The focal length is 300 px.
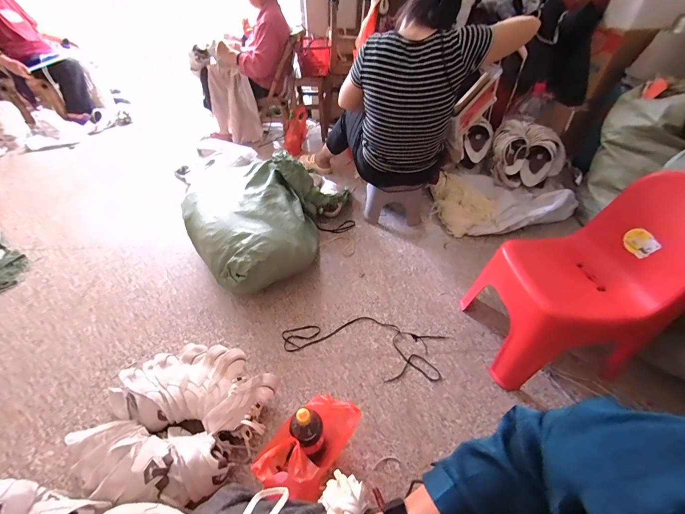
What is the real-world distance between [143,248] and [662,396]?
6.477 ft

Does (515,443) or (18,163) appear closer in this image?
(515,443)

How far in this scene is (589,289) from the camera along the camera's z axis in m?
0.88

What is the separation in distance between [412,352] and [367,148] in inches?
31.54

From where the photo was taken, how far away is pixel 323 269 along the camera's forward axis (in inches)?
50.31

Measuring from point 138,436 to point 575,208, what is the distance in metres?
1.95

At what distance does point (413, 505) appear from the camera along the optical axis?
0.959ft

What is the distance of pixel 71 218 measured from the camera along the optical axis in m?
1.43

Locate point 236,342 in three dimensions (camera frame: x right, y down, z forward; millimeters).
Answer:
(-364, 290, 1040)

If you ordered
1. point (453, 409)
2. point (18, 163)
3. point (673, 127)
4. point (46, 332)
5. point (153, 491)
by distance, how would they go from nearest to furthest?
point (153, 491)
point (453, 409)
point (46, 332)
point (673, 127)
point (18, 163)

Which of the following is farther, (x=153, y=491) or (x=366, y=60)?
(x=366, y=60)

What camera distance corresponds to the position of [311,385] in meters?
0.94

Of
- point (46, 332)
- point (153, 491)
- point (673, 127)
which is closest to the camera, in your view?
point (153, 491)

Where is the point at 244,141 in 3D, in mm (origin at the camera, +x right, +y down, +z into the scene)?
(-643, -755, 1997)

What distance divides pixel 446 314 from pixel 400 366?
0.28 m

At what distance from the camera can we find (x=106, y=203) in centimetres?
148.5

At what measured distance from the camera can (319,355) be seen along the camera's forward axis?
3.316 ft

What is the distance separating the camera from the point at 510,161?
1596mm

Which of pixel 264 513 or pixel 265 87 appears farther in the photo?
pixel 265 87

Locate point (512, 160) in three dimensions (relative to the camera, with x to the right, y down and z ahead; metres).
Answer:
(0.893, -0.509, 1.604)

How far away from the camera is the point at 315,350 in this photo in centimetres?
102.2

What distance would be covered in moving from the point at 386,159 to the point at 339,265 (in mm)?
472

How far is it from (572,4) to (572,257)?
169.8 cm
